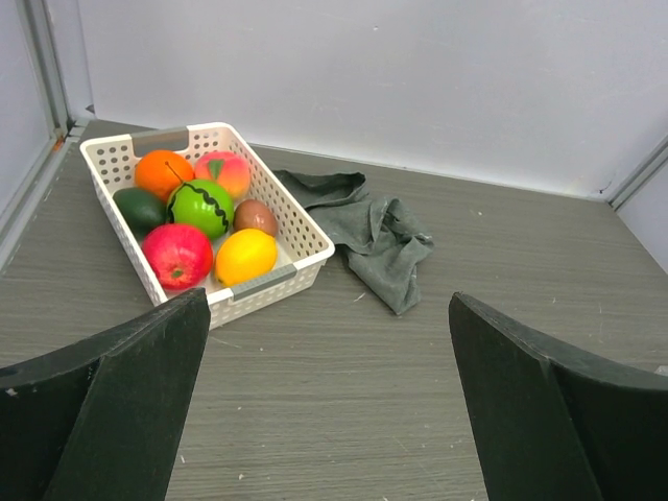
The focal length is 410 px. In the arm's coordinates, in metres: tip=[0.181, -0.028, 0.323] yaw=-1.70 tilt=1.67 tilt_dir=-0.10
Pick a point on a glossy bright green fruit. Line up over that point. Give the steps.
Glossy bright green fruit: pixel (200, 203)
Where the gripper would land: below the picture
Offset right in the picture ≈ -0.108 m
Offset up in the picture ≈ 0.301 m
Picture right, in the arm's axes = (cos(yaw), sin(yaw)) = (cos(-1.70), sin(-1.70)) = (-0.129, -0.992)
Picture up, in the arm's axes = (-sin(yaw), cos(yaw)) = (0.992, -0.129)
Move = offset right × picture right + offset up × picture up = -0.108 × (-0.129, -0.992) + 0.301 × (0.992, -0.129) = (0.313, 0.068) m
New position = tip + move = (0.181, -0.028) + (0.313, 0.068) = (0.494, 0.040) m
Distance to move = √(0.313² + 0.068²) = 0.320 m
Lined up before moving (within 0.02 m)? 0.320 ≥ 0.02, so no
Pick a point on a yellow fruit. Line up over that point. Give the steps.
Yellow fruit: pixel (246, 256)
Where the gripper would land: below the picture
Offset right in the picture ≈ -0.041 m
Offset up in the picture ≈ 0.247 m
Picture right, in the arm's axes = (cos(yaw), sin(yaw)) = (cos(-1.70), sin(-1.70)) = (-0.129, -0.992)
Picture up, in the arm's axes = (-sin(yaw), cos(yaw)) = (0.992, -0.129)
Move = offset right × picture right + offset up × picture up = -0.041 × (-0.129, -0.992) + 0.247 × (0.992, -0.129) = (0.250, 0.009) m
New position = tip + move = (0.181, -0.028) + (0.250, 0.009) = (0.431, -0.019) m
Distance to move = √(0.250² + 0.009²) = 0.250 m
Lined up before moving (within 0.02 m)? 0.250 ≥ 0.02, so no
